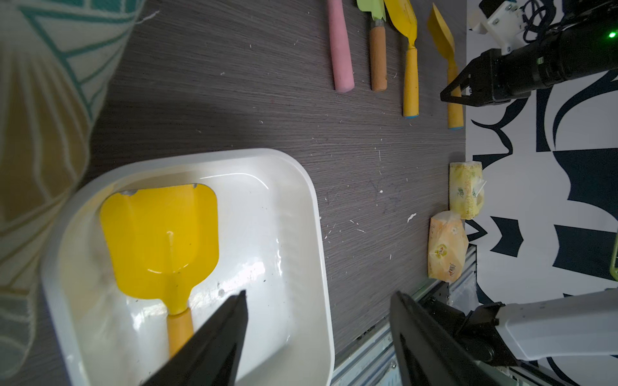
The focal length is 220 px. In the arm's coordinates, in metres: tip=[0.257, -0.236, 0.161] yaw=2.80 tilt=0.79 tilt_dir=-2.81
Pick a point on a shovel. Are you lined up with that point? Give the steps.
Shovel: pixel (159, 223)
Where the gripper would land, going straight down: (221, 243)
Error right in the image ≈ -0.049 m
Error up in the image ≈ 0.028 m
Image right, in the arm's axes = (cos(yaw), sin(yaw)) = (cos(2.80), sin(2.80)) = (-0.942, 0.335)
Image up, in the arm's axes = (-sin(yaw), cos(yaw)) = (-0.335, -0.942)
Move = error right * image right + error up * image up = -0.049 * (-0.942, 0.335) + 0.028 * (-0.335, -0.942) = (0.037, -0.043) m
Target = tip + move = (0.257, -0.236) + (0.037, -0.043) = (0.294, -0.279) m
Length of the move = sqrt(0.037^2 + (-0.043)^2) = 0.057 m
Lined up (within 0.02 m)? 0.057 >= 0.02, so no
